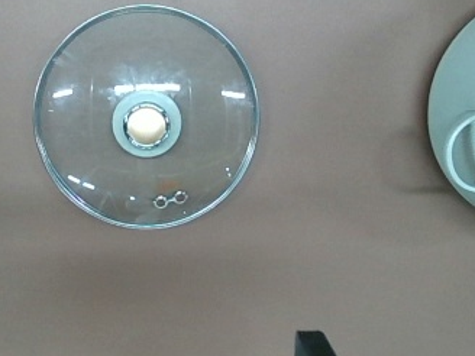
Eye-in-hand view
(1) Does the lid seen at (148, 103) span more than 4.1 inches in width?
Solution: yep
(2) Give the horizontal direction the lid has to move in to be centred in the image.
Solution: right
